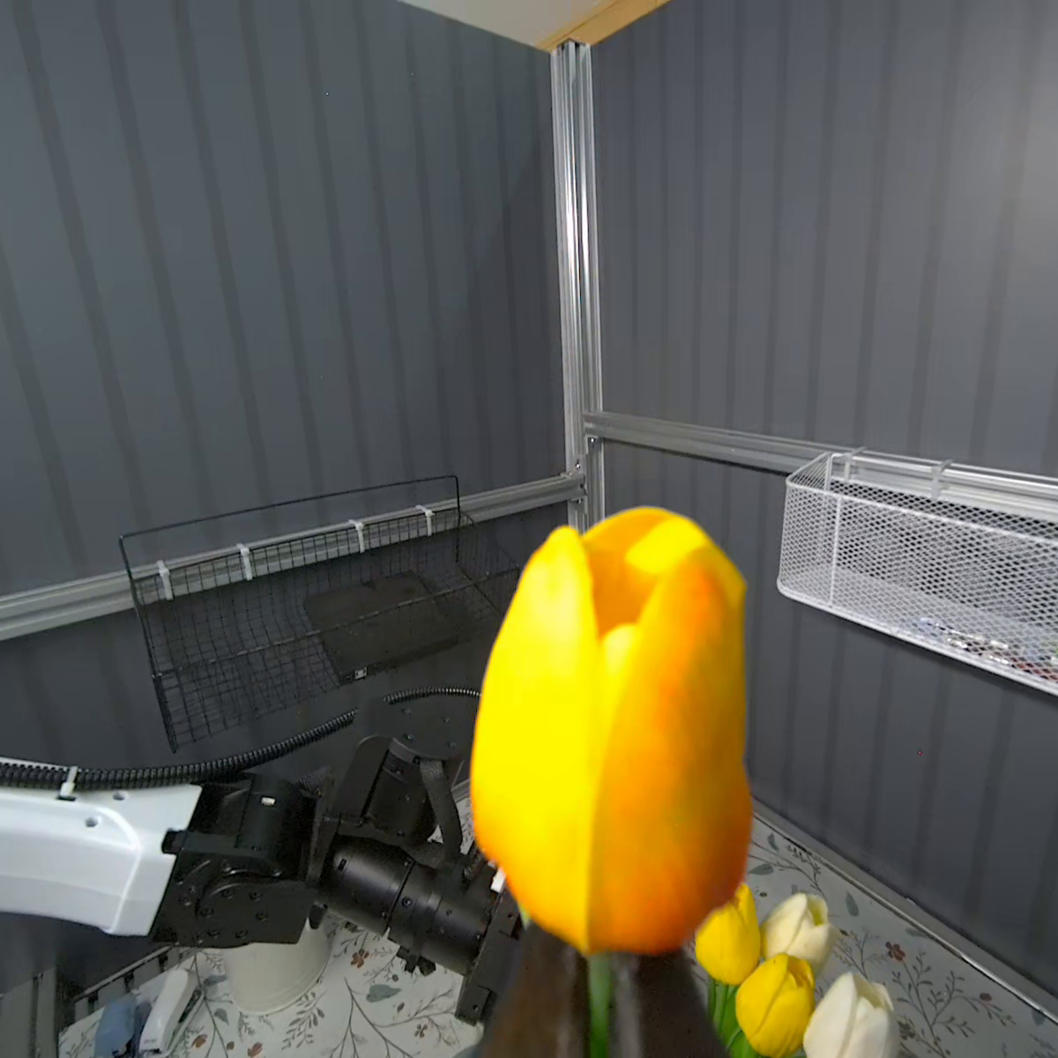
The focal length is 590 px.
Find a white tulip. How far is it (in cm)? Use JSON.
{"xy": [848, 1016], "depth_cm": 25.5}
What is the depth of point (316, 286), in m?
0.67
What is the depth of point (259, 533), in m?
0.68
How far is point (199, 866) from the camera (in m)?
0.31
